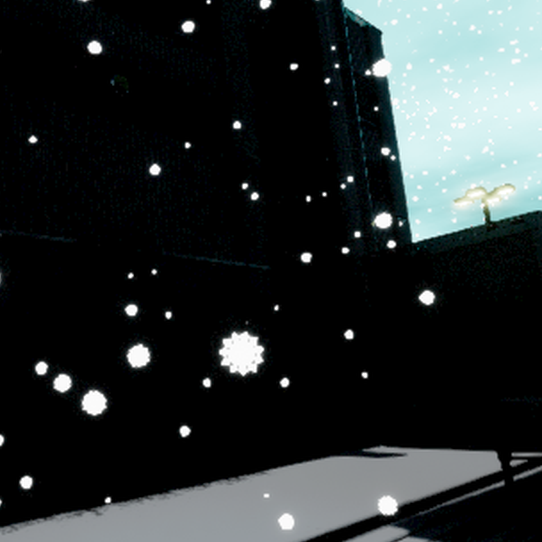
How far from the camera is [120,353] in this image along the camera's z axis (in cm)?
1111

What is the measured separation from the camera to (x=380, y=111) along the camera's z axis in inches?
854

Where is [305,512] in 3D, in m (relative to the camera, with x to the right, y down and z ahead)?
(0.44, 3.65, 8.75)

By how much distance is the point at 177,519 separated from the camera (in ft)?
27.9

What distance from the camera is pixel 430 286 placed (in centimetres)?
844

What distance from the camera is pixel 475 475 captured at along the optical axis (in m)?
11.3

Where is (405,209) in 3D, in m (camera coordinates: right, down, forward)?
(4.56, -2.17, 21.57)

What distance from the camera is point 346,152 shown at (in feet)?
53.0

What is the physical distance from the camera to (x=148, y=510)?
30.3ft

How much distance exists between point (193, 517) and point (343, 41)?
535 inches

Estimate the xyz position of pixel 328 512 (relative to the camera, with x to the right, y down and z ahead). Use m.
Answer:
(0.78, 3.61, 8.70)

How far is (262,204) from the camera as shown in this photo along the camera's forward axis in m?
15.3

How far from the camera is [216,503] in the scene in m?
9.63

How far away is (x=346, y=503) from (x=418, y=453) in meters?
6.32
